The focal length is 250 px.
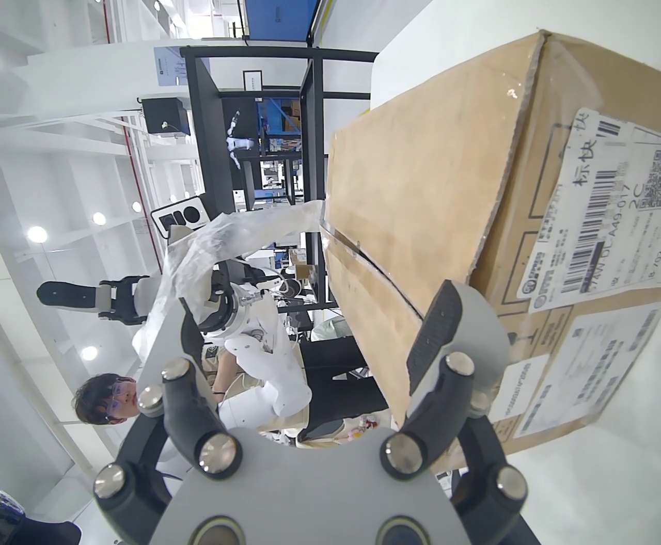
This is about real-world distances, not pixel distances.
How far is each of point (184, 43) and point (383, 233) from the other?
194.05 inches

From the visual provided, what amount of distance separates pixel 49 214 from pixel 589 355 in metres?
4.886

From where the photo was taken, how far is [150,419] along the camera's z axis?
7.0 cm

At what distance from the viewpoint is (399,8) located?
132.7 centimetres

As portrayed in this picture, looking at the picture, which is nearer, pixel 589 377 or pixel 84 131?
pixel 589 377

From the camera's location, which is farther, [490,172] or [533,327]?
[533,327]

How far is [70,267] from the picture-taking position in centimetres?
327.4

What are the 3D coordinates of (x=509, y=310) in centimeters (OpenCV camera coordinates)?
(8.7, 1.8, 11.4)

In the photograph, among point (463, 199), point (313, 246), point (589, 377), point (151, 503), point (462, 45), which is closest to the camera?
point (151, 503)

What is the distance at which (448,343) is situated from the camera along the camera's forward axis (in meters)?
0.079

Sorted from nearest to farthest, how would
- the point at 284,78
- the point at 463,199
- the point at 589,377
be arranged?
the point at 463,199, the point at 589,377, the point at 284,78

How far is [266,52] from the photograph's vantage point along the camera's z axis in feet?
2.143

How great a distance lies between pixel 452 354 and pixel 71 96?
5409 millimetres

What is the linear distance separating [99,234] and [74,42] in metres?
2.835

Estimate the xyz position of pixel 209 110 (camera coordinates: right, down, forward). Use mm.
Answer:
(-353, -496, 734)

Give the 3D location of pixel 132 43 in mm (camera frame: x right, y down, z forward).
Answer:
(-2673, -3211, 3110)

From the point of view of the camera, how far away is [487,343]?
79 mm

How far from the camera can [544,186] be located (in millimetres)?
92

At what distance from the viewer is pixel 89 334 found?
10.964ft

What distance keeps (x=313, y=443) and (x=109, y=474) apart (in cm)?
135.0

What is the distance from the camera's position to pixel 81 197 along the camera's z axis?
3.610m

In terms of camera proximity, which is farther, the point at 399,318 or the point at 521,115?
the point at 399,318

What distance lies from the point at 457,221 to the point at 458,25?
0.358 meters
